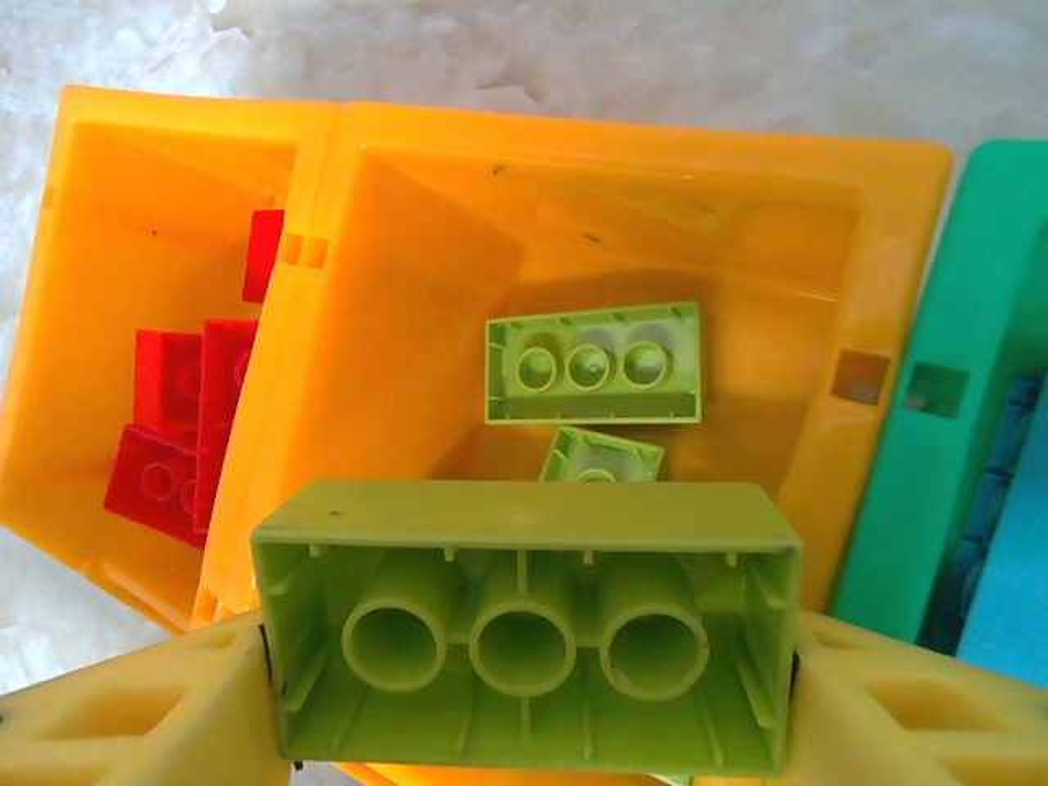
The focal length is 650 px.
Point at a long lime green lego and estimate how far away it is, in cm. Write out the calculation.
Location: (609, 364)
Edges: (488, 362), (700, 362)
Size in the image = 700 − 488 = 212 px
Physical size ≈ 6.1 cm
Distance from the camera = focal length × physical size / size in the image = 650 × 6.1 / 212 = 18.7 cm
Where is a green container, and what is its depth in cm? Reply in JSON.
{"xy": [980, 328], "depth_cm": 8.6}
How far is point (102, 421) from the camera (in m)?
0.227
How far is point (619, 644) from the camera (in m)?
0.080
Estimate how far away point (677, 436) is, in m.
0.180
